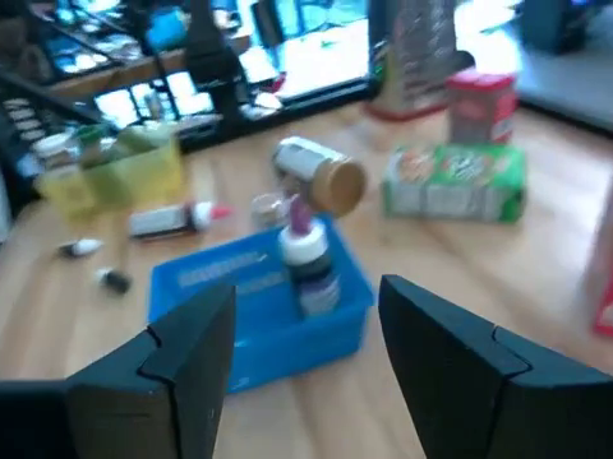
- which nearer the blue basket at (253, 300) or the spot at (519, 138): blue basket at (253, 300)
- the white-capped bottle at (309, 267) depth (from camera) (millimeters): 261
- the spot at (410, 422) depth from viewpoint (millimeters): 253
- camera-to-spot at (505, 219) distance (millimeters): 388
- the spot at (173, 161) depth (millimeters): 562
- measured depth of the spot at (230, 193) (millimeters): 537
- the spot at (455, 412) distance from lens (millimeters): 73
